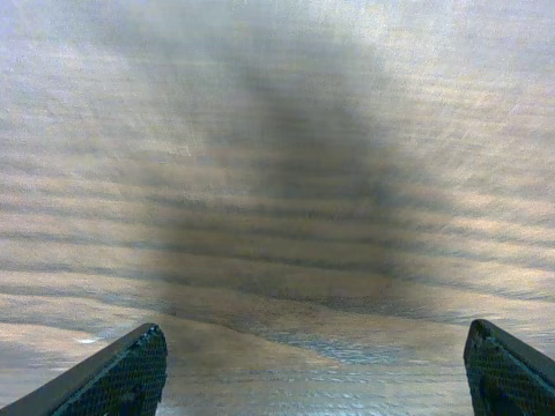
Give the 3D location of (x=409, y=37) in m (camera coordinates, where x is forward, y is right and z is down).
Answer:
(0.191, 0.070, -0.089)

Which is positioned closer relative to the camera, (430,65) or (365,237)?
(365,237)

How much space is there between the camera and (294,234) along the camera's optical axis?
162mm

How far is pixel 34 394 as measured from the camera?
0.063 metres

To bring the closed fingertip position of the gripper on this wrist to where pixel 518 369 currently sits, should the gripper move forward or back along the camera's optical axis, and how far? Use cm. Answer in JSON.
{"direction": "back", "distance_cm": 2.7}

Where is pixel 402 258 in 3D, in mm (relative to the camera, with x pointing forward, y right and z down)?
(158, 54, 22)

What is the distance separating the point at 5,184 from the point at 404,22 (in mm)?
205

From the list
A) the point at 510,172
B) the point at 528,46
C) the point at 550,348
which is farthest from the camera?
the point at 528,46

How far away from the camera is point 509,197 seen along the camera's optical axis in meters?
0.166

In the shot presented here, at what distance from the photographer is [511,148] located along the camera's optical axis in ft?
0.568

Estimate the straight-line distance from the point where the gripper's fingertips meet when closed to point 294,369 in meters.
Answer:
0.059

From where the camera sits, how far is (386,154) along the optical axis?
0.172 meters

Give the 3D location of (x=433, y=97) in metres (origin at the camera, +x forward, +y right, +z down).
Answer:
(0.181, 0.078, -0.055)

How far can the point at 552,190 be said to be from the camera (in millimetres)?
167

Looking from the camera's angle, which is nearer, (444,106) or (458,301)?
(458,301)

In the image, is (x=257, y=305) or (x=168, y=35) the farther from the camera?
(x=168, y=35)

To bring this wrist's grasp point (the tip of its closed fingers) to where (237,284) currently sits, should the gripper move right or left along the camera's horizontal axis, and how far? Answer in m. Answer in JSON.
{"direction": "left", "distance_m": 0.023}

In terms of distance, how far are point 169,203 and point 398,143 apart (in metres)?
0.108

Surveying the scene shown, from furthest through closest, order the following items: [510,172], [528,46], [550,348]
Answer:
1. [528,46]
2. [510,172]
3. [550,348]

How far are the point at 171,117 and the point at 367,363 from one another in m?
0.138

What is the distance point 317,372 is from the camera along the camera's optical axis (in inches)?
5.74

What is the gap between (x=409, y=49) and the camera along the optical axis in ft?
0.620

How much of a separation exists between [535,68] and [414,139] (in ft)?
0.271

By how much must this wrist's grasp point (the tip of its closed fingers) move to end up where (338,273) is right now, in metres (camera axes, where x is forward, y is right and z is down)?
(0.062, 0.019, -0.006)

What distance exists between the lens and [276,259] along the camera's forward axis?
159mm

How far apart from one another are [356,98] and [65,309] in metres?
0.156

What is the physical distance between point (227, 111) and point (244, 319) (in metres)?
0.095
